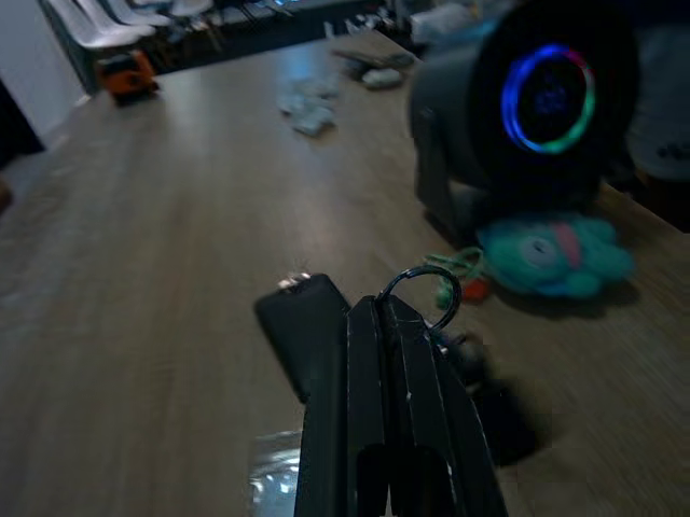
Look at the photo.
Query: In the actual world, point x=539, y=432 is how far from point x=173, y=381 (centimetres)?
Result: ~23.5 centimetres
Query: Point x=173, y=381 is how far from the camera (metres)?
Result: 0.300 metres or so.
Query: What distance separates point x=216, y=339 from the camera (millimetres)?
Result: Approximately 324 millimetres.
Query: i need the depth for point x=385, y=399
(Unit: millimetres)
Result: I'd say 73 millimetres.
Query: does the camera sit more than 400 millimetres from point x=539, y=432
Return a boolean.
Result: false
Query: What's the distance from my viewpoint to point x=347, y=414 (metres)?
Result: Roughly 0.070 metres.
